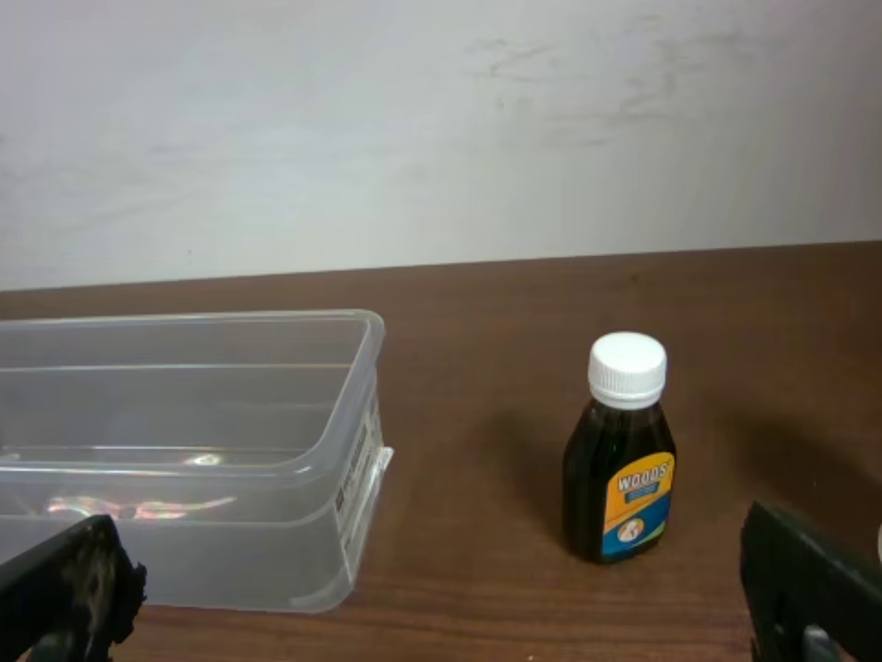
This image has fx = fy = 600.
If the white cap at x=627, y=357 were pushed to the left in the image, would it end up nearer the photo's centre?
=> yes
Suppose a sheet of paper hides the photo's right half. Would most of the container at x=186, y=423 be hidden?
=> no
